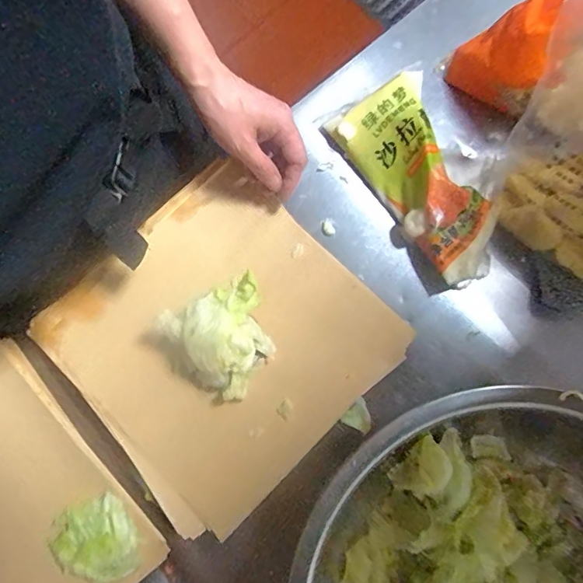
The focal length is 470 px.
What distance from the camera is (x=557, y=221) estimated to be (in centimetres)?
47.5

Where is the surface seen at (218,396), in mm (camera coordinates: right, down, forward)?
(-81, 115, 516)

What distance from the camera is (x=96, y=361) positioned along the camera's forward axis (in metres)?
0.522

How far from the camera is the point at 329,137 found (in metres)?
0.576

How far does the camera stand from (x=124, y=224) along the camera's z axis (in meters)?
0.449

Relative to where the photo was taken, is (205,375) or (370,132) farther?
(370,132)

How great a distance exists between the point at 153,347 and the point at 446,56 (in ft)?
1.645

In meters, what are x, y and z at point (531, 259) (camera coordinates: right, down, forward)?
(0.270, -0.036, 0.528)

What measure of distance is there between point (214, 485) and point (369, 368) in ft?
0.674

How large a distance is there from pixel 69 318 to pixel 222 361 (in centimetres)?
19.6

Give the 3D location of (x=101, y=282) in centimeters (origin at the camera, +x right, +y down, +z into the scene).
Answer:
(-21.5, -1.0, 53.2)

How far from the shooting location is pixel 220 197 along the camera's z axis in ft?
1.841

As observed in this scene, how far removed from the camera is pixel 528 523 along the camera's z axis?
461mm

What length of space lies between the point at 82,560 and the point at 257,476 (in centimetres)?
18.3

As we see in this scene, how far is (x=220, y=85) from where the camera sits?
453mm

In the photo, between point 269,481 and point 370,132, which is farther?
point 370,132

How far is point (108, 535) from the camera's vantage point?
450 mm

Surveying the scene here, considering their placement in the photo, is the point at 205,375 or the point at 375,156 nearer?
the point at 205,375

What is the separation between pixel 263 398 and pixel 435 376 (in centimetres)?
19.3

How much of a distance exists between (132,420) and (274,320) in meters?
0.189

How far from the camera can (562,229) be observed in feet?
1.559
